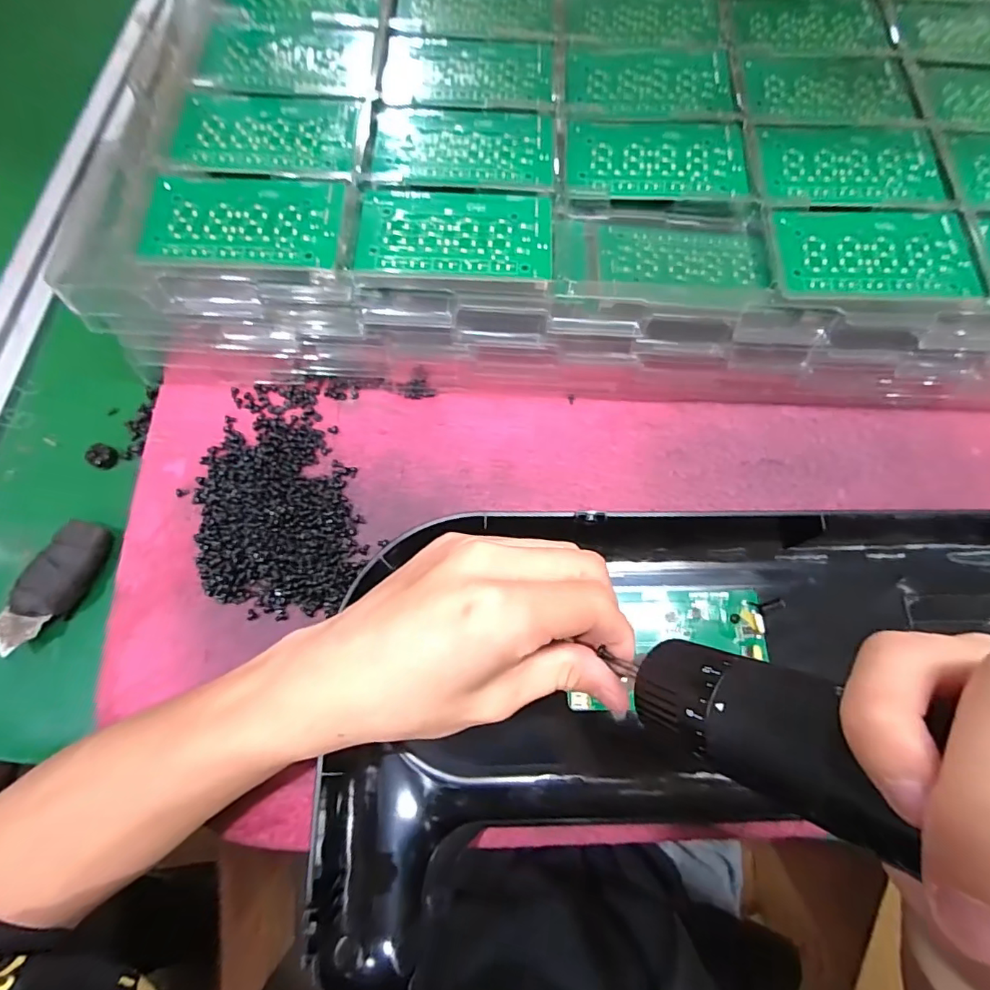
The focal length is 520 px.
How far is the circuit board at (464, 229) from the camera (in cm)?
28.9
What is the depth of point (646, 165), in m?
0.311
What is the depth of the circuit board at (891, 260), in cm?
29.1
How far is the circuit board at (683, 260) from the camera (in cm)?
30.5
